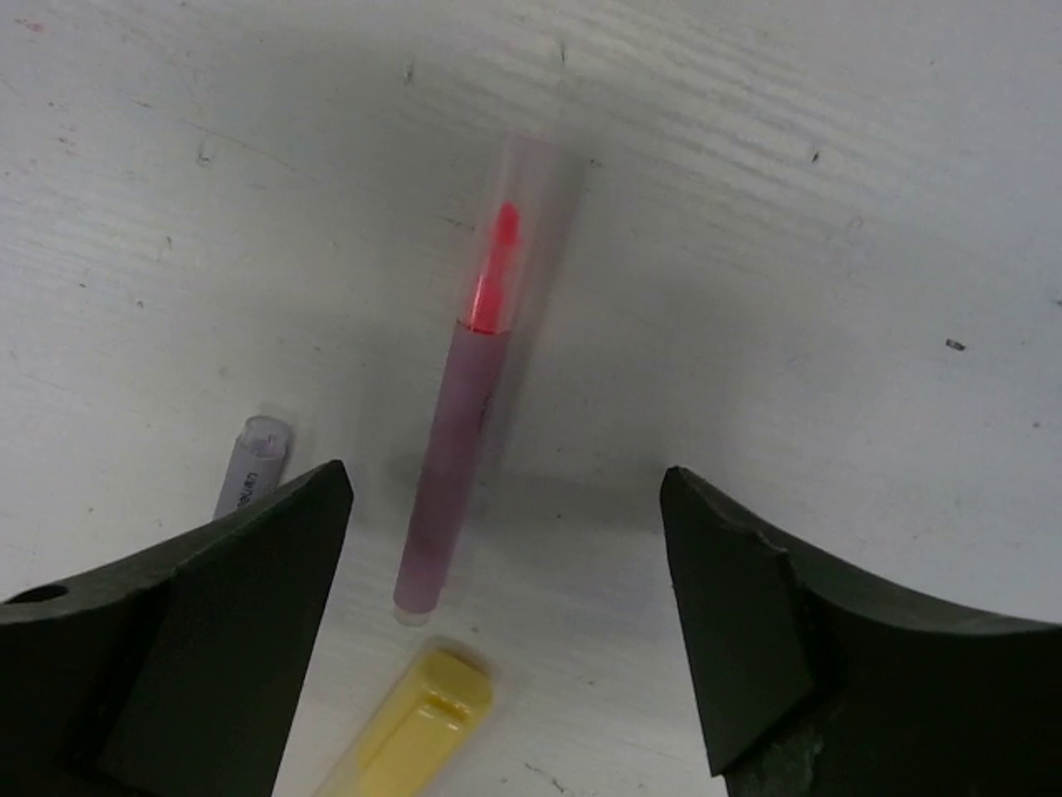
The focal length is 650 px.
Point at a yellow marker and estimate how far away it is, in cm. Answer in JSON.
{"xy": [440, 701], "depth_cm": 16.9}
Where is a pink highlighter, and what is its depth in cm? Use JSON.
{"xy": [477, 347], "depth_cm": 14.4}
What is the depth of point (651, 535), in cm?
16.2
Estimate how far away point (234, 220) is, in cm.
14.1
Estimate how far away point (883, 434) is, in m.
0.147
